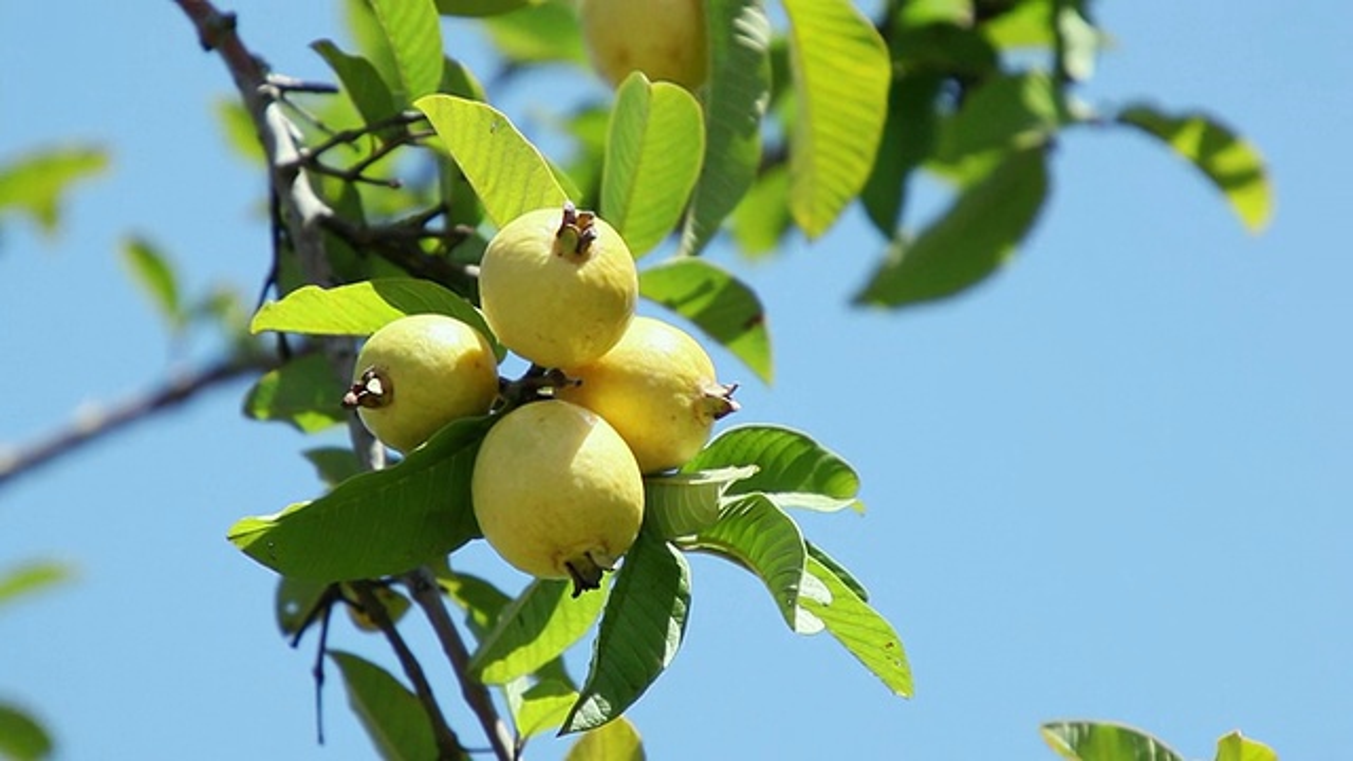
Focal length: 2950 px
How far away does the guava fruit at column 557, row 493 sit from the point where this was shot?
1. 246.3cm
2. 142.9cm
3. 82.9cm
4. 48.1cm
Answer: 3.
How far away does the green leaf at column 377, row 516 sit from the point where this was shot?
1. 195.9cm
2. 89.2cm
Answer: 2.
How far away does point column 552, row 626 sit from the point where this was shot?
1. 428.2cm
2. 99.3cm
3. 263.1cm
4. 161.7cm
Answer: 2.
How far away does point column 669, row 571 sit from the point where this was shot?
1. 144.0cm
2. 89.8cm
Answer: 2.
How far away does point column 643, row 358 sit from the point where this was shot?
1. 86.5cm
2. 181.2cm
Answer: 1.
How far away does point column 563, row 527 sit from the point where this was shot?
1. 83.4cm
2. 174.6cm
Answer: 1.
